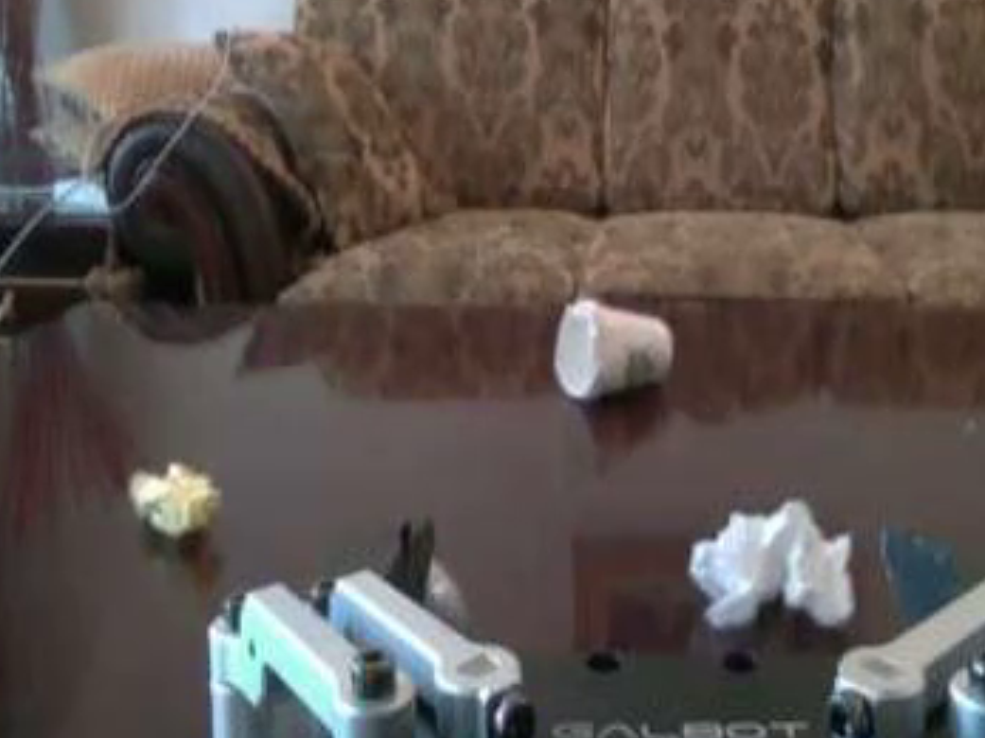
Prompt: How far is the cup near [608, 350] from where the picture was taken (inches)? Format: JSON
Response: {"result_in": 33.4}

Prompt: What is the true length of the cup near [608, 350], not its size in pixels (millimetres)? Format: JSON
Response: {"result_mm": 108}

